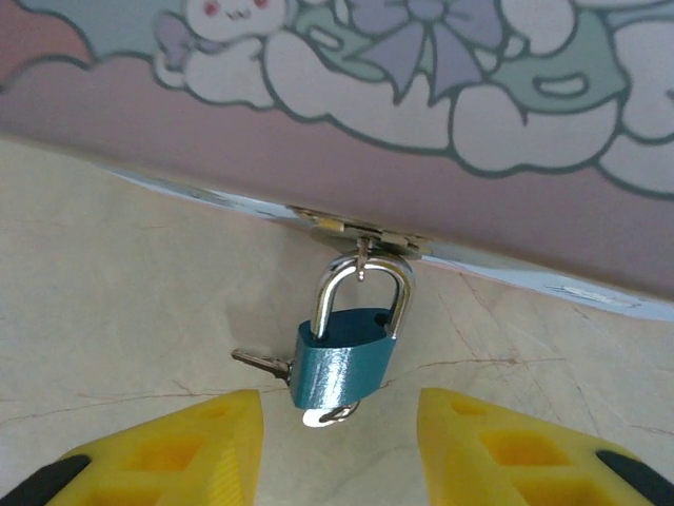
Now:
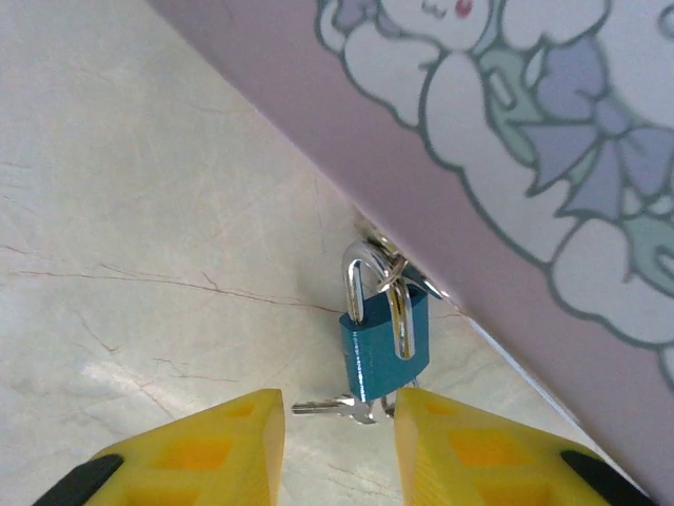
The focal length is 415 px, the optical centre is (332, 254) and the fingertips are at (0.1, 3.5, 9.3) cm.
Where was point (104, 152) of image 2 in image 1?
[67, 288]
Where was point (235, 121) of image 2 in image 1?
[175, 231]
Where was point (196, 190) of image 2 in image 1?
[153, 303]
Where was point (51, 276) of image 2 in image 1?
[36, 417]
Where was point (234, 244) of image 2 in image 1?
[197, 345]
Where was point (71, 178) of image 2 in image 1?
[40, 320]
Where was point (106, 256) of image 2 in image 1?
[83, 386]
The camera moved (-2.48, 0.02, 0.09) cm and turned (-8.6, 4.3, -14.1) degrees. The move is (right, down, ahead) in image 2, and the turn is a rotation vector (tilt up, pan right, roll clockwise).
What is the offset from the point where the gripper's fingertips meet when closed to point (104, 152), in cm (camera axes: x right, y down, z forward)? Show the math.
Match in image 1: (67, 288)
Lens distortion: small
Corrected for the turn = (67, 288) rotated by (8.6, -4.3, 14.1) degrees = (25, 152)
Shift in x = 25 − 104 = -79 px
Pixels from centre = 25 − 332 = -307 px
Depth = (focal length × move right − pixels from centre × move ahead) ÷ shift = (415 × (-2.48) − (-307) × 0.09) ÷ (-79) = (-1029.2 − (-27.63)) ÷ (-79) = -1001.57 ÷ (-79) = 12.7 cm
Right of the camera = (x − centre x) × depth ÷ focal length = (104 − 332) × 12.7 ÷ 415 = -7.0 cm
Down from the camera = (y − centre y) × depth ÷ focal length = (152 − 254) × 12.7 ÷ 415 = -3.1 cm
From the fingertips = (right, down, depth) − fingertips = (-7.0, -3.1, 12.7) − (0.1, 3.5, 9.3) = (-7.1, -6.6, 3.4) cm
Between the fingers? no
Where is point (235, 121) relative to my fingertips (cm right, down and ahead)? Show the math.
Match in image 1: (175, 231)
Lens distortion: small
Corrected for the turn = (175, 231) rotated by (8.6, -4.3, 14.1) degrees = (153, 122)
Shift in x = 153 − 235 = -82 px
Pixels from centre = 153 − 332 = -179 px
Depth = (focal length × move right − pixels from centre × move ahead) ÷ shift = (415 × (-2.48) − (-179) × 0.09) ÷ (-82) = (-1029.2 − (-16.11)) ÷ (-82) = -1013.09 ÷ (-82) = 12.4 cm
Right of the camera = (x − centre x) × depth ÷ focal length = (235 − 332) × 12.4 ÷ 415 = -2.9 cm
Down from the camera = (y − centre y) × depth ÷ focal length = (121 − 254) × 12.4 ÷ 415 = -4.0 cm
From the fingertips = (right, down, depth) − fingertips = (-2.9, -4.0, 12.4) − (0.1, 3.5, 9.3) = (-3.0, -7.5, 3.1) cm
Between the fingers? no
